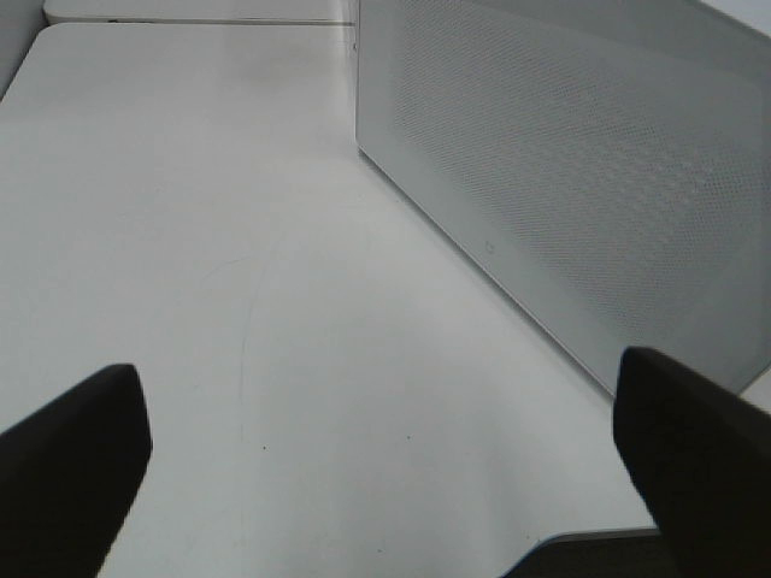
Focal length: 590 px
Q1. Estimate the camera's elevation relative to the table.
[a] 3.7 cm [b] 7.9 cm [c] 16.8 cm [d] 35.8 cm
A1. [d] 35.8 cm

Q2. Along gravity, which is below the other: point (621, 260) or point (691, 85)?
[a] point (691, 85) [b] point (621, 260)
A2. [b] point (621, 260)

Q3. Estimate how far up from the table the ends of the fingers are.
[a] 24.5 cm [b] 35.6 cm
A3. [a] 24.5 cm

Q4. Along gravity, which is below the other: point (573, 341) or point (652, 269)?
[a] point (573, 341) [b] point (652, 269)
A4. [a] point (573, 341)

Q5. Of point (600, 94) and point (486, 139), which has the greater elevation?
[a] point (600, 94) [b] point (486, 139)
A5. [a] point (600, 94)

